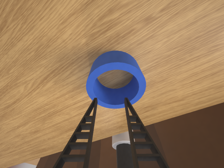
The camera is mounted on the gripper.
Measured in 3D, the distance from pixel (x=195, y=87) to pixel (x=220, y=130) is 39.5 cm.
Measured in 3D, the distance from pixel (x=154, y=119) to pixel (x=2, y=68) is 38.8 cm.
Measured in 3D, the distance from pixel (x=217, y=88) to pixel (x=186, y=73) is 10.1 cm.
